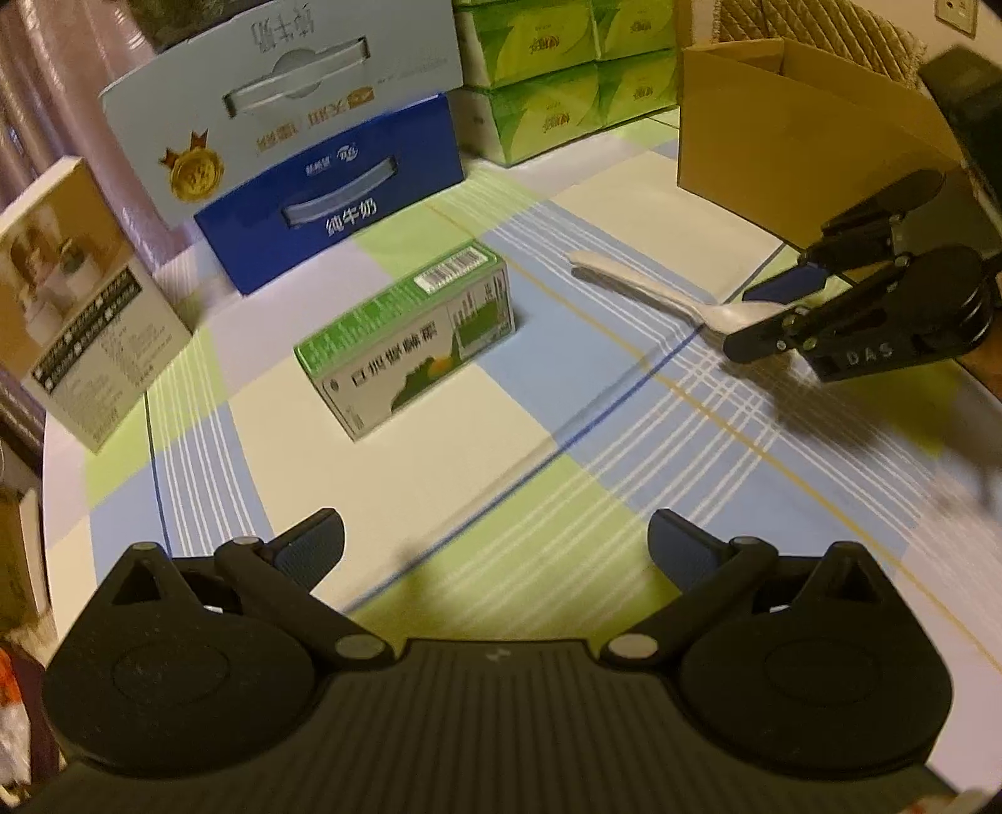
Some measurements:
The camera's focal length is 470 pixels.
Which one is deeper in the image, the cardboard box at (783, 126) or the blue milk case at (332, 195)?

As for the blue milk case at (332, 195) and the cardboard box at (783, 126), the farther away is the blue milk case.

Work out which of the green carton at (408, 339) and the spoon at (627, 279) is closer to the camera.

For the green carton at (408, 339) versus the spoon at (627, 279), closer to the camera is the green carton.

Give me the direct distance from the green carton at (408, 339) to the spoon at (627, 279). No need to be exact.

The distance from the green carton at (408, 339) to the spoon at (627, 279) is 14 cm.

